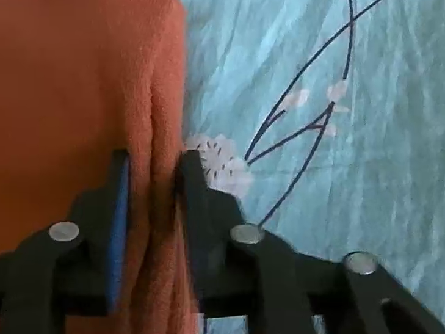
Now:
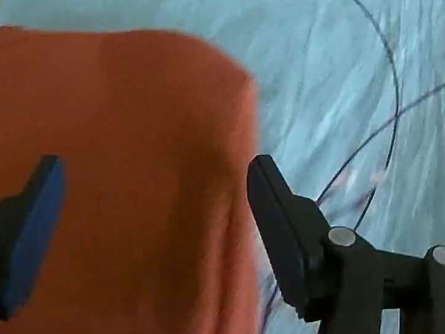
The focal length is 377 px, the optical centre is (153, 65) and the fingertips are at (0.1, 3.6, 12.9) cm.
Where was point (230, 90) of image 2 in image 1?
[152, 8]
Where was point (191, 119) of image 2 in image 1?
[112, 45]
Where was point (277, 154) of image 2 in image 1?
[214, 81]
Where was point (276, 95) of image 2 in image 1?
[212, 18]
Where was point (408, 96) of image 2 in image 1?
out of view
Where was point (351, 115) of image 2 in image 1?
[298, 27]
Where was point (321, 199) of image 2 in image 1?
[267, 123]
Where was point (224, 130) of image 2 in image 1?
[146, 52]
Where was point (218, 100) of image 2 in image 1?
[139, 21]
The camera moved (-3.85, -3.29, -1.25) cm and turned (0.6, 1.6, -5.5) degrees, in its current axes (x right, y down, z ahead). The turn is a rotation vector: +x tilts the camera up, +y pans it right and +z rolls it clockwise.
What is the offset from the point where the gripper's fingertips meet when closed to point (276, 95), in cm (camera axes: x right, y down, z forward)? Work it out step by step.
In image 1: (212, 18)
Lens distortion: small
Without the rotation = (212, 18) rotated by (-0.6, -1.6, 5.5) degrees = (205, 28)
Shift in x = 205 - 276 = -71 px
Pixels from centre = 205 - 153 = 52 px
Depth = (focal length * move right - pixels from centre * move ahead) / shift = (377 * (-3.85) - 52 * (-1.25)) / (-71) = (-1451.45 - (-65)) / (-71) = -1386.45 / (-71) = 19.5 cm
Right of the camera: about 6.6 cm
Down from the camera: about 1.6 cm
From the fingertips = (right, down, depth) - fingertips = (6.6, 1.6, 19.5) - (0.1, 3.6, 12.9) = (6.5, -2.0, 6.6) cm
Between the fingers? no
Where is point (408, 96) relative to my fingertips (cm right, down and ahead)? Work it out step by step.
In image 1: out of view, so can't triangulate
Depth by eye: about 15.3 cm
Right of the camera: about 12.5 cm
Down from the camera: about 1.5 cm
From the fingertips = (right, down, depth) - fingertips = (12.5, 1.5, 15.3) - (0.1, 3.6, 12.9) = (12.4, -2.1, 2.4) cm
Between the fingers? no
